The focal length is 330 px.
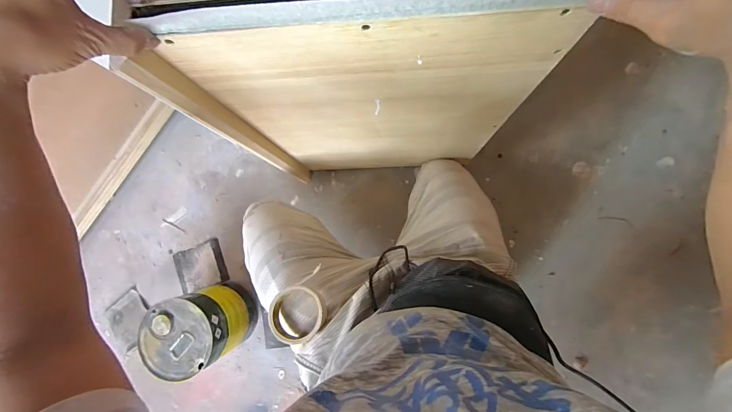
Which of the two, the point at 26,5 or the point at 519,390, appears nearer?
the point at 26,5

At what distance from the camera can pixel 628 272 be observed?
29.28 inches

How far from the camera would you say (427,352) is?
0.359 meters

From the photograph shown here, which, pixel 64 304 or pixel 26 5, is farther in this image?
pixel 64 304

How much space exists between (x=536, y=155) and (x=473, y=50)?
568mm

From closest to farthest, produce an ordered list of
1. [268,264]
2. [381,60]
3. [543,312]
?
[381,60]
[268,264]
[543,312]

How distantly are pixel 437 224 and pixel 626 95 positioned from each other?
0.622 meters

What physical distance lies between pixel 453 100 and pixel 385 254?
0.295 meters

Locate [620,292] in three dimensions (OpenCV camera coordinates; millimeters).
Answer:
(571, 195, 745)

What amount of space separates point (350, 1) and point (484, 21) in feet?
0.374

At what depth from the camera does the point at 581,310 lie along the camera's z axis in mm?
754

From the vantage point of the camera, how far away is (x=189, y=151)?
91.2cm

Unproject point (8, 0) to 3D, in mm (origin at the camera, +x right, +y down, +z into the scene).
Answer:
(-230, -132, 214)

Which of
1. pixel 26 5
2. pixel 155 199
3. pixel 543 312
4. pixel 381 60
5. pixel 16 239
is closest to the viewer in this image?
pixel 26 5

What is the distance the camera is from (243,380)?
33.47 inches

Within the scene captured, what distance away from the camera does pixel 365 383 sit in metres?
0.344

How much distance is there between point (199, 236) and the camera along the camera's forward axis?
882 millimetres

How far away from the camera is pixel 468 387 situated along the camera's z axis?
28.4 centimetres

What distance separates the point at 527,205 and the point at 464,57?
57.1 cm

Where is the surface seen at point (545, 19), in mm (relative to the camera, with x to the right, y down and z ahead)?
(151, -157, 280)

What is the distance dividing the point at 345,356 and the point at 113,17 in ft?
1.360

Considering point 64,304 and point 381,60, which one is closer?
point 64,304

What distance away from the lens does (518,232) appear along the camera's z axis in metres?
0.798
